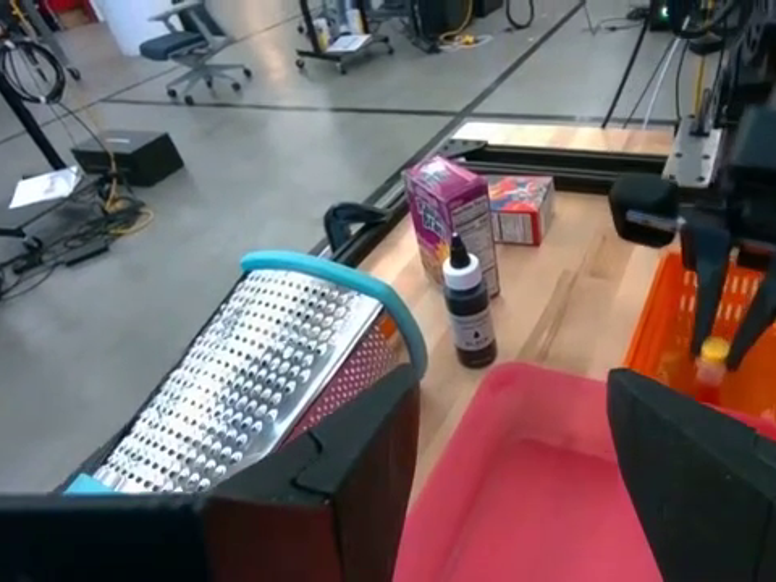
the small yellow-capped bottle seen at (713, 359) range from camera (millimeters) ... 299
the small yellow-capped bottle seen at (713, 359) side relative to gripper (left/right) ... right
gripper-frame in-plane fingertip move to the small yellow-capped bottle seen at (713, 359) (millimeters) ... 131 to the right, 81 down
